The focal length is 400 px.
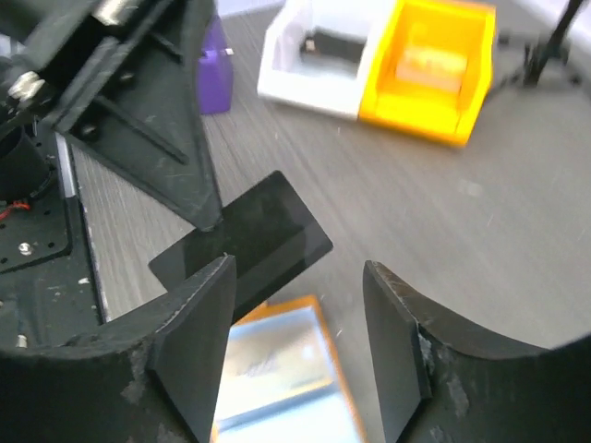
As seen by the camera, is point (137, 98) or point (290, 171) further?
point (290, 171)

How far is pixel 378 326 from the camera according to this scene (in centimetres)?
11.9

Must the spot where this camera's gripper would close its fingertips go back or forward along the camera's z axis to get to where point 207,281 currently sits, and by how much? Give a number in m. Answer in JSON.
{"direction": "back", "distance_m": 0.034}

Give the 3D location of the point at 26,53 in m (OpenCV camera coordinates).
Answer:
(-0.106, -0.066, 0.158)

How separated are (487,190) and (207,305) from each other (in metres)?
0.386

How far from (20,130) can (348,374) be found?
1.185 feet

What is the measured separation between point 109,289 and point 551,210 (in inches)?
17.20

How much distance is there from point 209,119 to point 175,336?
16.83 inches

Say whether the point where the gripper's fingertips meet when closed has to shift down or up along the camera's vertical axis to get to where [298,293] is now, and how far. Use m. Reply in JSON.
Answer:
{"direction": "down", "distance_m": 0.046}

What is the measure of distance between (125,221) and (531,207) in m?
0.412

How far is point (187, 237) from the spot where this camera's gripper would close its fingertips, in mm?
83

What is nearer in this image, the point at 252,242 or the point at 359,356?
the point at 252,242

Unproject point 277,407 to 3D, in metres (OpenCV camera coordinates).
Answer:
(-0.013, 0.135, 0.289)

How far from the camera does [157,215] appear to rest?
40.0cm

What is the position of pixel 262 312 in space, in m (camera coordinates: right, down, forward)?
(-0.027, 0.076, 0.335)

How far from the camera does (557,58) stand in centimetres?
46.3

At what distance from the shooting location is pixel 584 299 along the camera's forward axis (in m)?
0.348

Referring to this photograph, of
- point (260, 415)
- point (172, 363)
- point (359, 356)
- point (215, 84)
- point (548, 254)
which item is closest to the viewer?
point (172, 363)

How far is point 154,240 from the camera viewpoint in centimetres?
38.3

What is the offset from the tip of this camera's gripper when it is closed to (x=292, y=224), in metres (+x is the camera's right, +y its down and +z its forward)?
(-0.001, -0.016, 0.056)

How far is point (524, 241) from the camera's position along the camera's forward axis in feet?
1.256

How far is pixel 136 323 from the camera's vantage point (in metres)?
0.085

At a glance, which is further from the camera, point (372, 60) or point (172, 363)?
point (372, 60)

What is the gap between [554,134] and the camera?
0.466 meters

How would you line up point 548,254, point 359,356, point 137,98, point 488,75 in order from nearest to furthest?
point 137,98 < point 359,356 < point 548,254 < point 488,75

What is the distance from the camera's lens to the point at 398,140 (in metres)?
0.458

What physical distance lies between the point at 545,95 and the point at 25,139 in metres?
0.591
